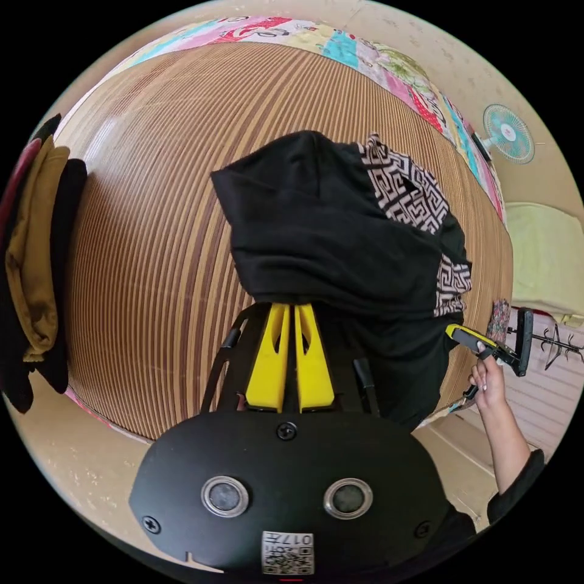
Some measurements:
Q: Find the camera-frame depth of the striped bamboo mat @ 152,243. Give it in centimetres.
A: 15.9 centimetres
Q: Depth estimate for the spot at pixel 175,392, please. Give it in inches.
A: 6.9 inches
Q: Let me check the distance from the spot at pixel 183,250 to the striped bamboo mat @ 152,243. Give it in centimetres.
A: 4.6 centimetres
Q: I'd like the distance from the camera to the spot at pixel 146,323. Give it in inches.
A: 6.4 inches
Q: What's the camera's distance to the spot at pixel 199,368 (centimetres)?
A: 18.1 centimetres
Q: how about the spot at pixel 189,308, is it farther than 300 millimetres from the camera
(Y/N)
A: N
